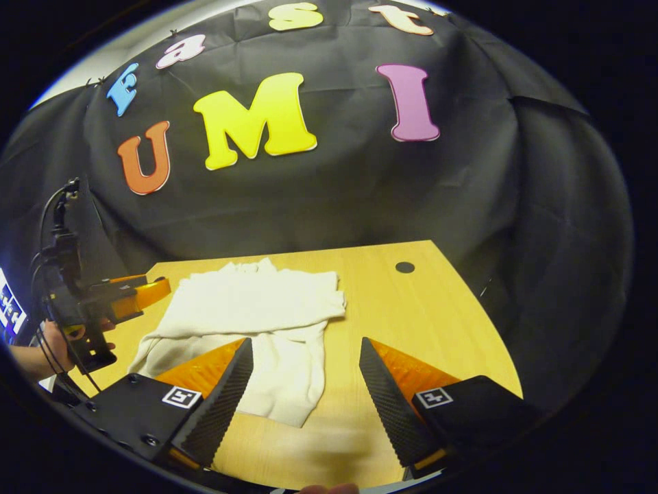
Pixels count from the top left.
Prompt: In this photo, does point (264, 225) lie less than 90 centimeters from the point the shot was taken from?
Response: Yes

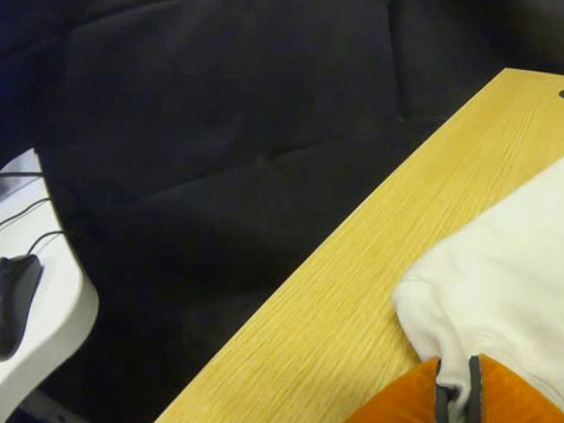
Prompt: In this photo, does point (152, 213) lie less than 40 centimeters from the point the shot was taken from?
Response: No

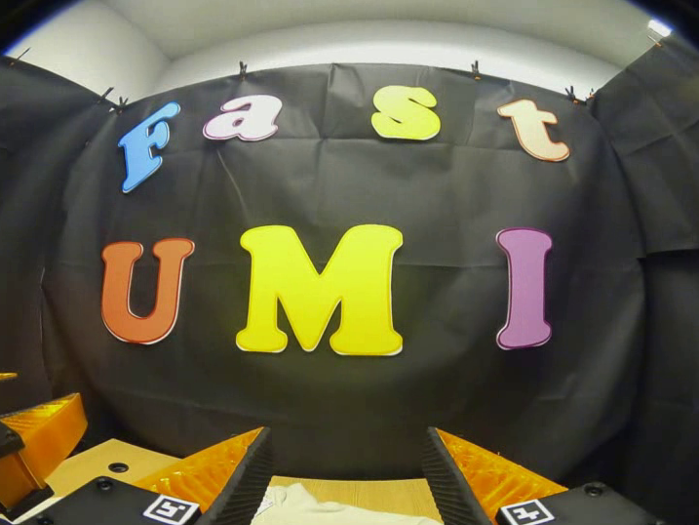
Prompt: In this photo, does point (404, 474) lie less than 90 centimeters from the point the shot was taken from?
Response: Yes

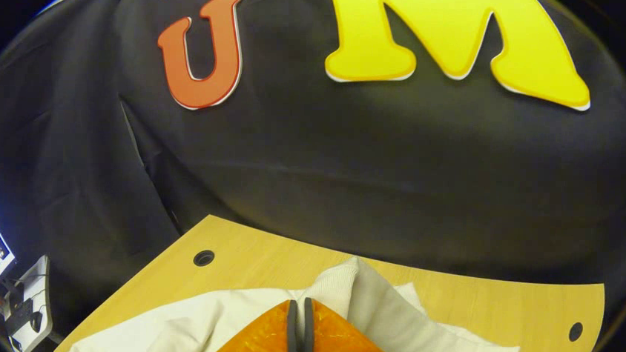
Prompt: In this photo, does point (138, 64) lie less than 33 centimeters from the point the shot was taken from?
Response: No

